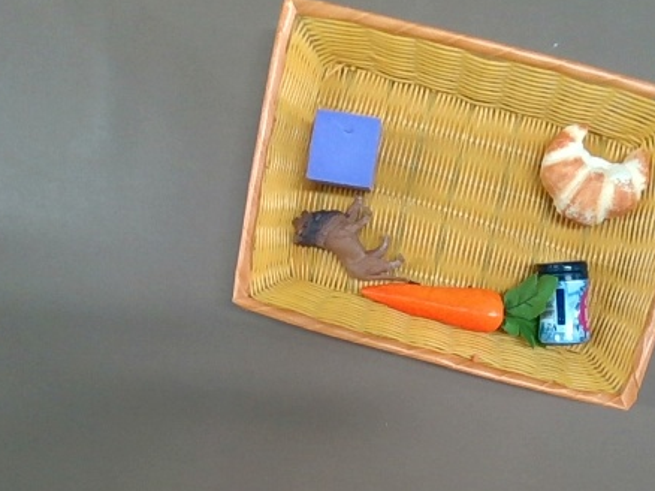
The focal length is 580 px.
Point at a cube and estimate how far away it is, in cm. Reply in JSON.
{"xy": [346, 138], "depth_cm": 52.0}
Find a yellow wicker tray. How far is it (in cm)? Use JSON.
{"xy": [471, 108], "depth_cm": 56.7}
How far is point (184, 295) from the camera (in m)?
0.614
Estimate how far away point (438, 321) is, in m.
0.578
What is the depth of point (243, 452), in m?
0.628
